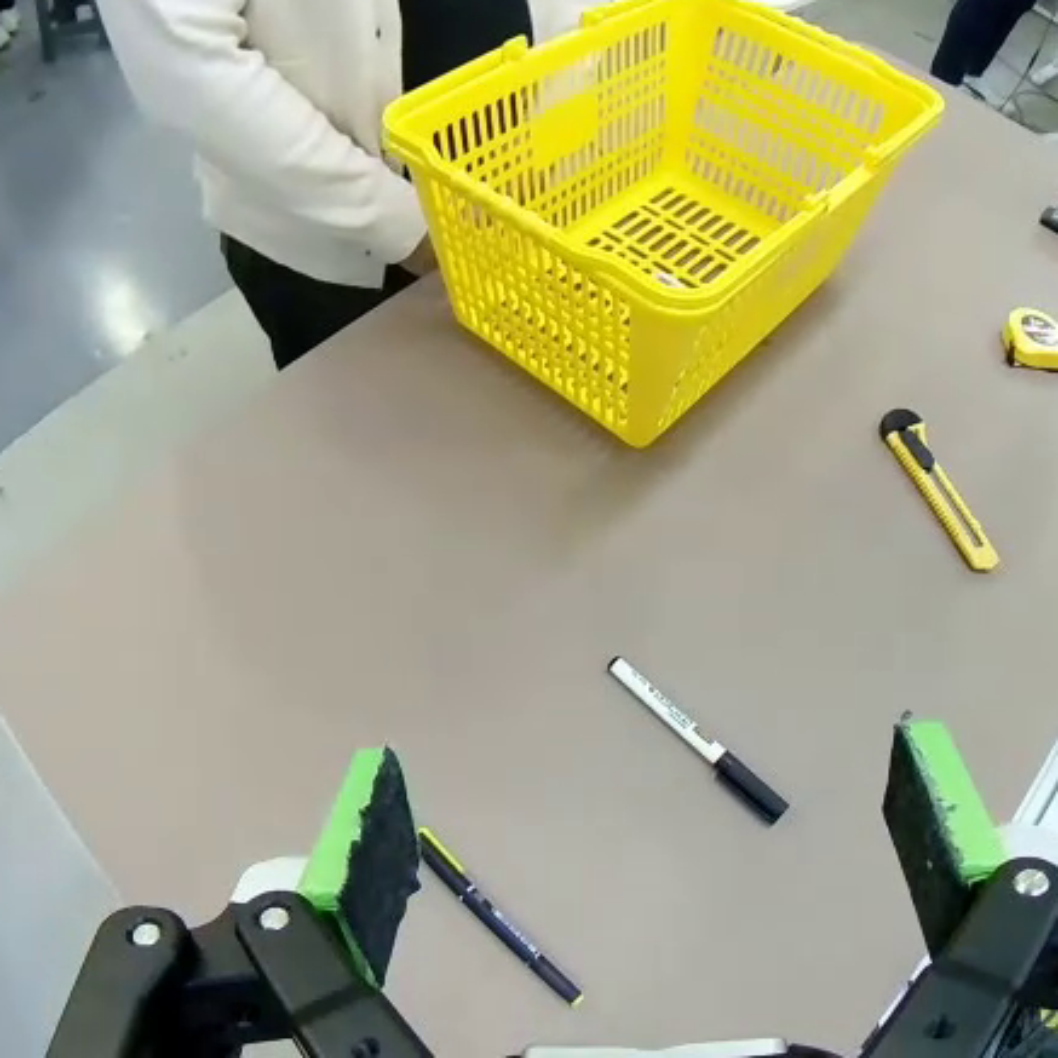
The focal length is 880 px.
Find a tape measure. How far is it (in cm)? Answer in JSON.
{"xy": [1039, 345], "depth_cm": 70.1}
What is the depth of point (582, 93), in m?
0.635
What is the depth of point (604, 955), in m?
0.430
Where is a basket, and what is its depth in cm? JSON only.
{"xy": [647, 180], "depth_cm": 76.9}
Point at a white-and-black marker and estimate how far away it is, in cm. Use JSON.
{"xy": [737, 778], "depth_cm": 48.5}
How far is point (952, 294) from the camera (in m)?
0.753
